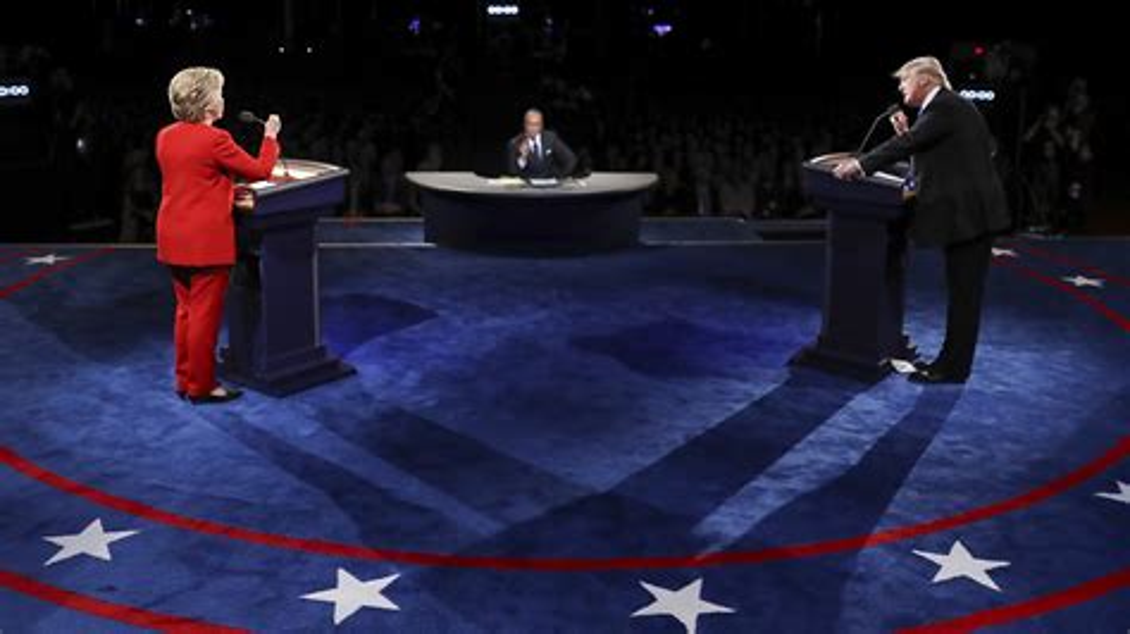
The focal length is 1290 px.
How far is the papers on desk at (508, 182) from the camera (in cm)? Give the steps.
Endpoints: (485, 182), (525, 182)
Actual size: about 31.9 cm
Size in the image = 525 - 485 = 40 px
Distance = focal length * actual size / size in the image = 1290 * 31.9 / 40 = 1028.8 cm
